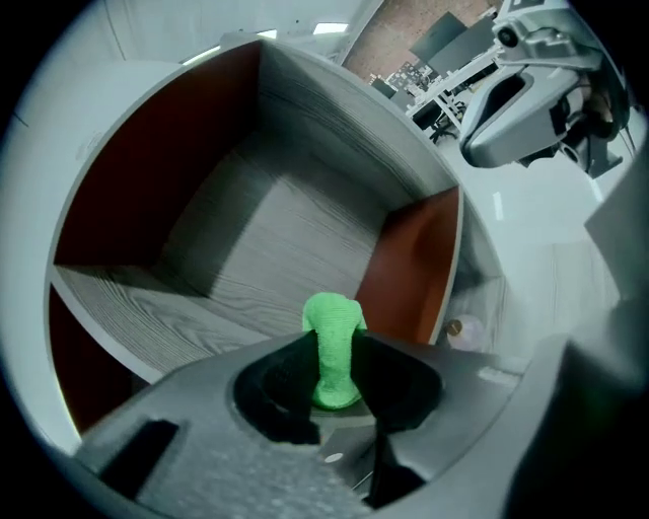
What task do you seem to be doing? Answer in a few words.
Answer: Wiping a shelf with a cloth
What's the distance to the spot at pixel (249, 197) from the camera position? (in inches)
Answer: 7.0 inches
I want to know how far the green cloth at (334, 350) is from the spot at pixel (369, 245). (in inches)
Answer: 7.3 inches
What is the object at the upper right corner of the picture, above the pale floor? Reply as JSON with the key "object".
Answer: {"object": "robot arm"}
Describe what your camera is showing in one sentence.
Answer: A gripper holds a green cloth in front of an empty wood-grain compartment with reddish-brown sides, with another robot arm and an office desk in the background.
